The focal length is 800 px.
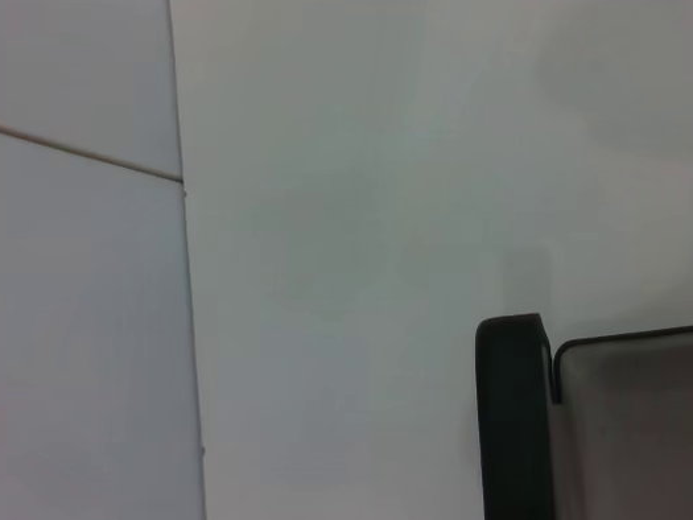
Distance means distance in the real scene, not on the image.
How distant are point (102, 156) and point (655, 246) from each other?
245 mm

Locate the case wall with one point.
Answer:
(511, 444)

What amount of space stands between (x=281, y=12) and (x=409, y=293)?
158 millimetres

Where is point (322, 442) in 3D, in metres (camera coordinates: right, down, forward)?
(-0.010, 0.073, 0.322)

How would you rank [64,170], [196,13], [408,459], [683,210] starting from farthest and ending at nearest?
1. [196,13]
2. [64,170]
3. [408,459]
4. [683,210]

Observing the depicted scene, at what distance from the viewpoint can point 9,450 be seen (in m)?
0.298

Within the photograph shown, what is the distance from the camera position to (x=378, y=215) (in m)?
0.320

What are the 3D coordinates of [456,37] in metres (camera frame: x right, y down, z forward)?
(0.042, -0.085, 0.307)

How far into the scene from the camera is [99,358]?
0.337m

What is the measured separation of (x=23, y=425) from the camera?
1.001ft

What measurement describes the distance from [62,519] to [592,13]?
0.863 ft

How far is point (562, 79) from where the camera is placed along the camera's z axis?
27.4cm

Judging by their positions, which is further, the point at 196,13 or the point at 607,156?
the point at 196,13

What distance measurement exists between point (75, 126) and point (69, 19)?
0.056 meters

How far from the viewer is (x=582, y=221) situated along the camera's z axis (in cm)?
26.1

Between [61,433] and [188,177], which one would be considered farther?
[188,177]

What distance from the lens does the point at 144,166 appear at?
1.270 feet

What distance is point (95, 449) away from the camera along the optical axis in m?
0.324
